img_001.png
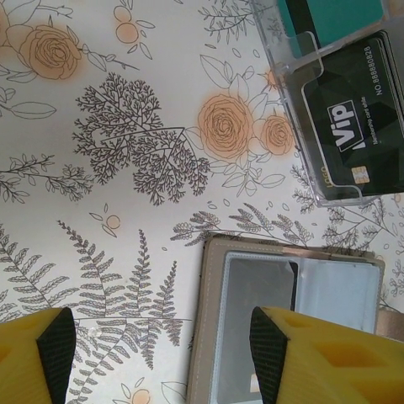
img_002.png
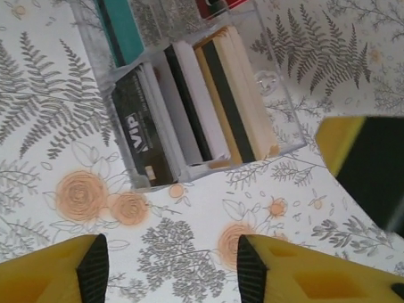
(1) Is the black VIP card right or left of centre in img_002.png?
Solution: Left
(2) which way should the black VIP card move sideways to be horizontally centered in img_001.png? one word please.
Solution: Left
